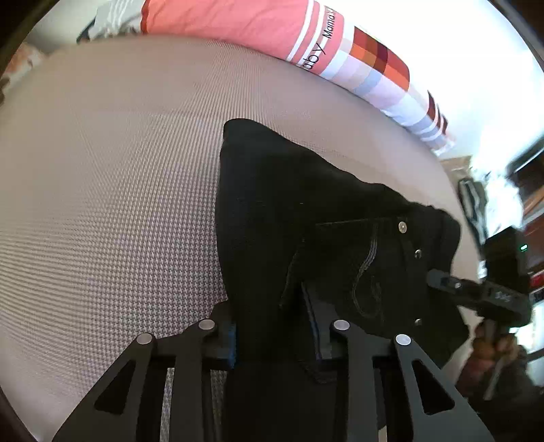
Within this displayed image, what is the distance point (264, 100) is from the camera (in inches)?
8.50

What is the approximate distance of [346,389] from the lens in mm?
48

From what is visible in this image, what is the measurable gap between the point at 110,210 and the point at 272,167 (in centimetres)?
11.2

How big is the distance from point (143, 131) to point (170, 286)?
129 millimetres

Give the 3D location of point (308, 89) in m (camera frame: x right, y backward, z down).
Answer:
(0.058, -0.279, -0.224)

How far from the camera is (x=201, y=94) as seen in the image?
18.1cm

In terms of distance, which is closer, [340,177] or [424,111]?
[340,177]

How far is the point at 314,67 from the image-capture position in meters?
0.305

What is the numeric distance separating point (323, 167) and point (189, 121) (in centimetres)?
12.5

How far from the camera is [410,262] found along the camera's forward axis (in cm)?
14.9

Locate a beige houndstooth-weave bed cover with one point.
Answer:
(112, 190)

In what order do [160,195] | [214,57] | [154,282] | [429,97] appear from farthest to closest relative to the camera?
[429,97]
[214,57]
[160,195]
[154,282]

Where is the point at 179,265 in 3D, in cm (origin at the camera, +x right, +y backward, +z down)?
(-5.6, -11.7, 2.2)

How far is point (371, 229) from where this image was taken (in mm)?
142

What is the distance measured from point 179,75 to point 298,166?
0.645 ft

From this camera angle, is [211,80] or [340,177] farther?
[211,80]

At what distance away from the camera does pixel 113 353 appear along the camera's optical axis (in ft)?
0.259

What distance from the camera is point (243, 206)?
4.52 inches
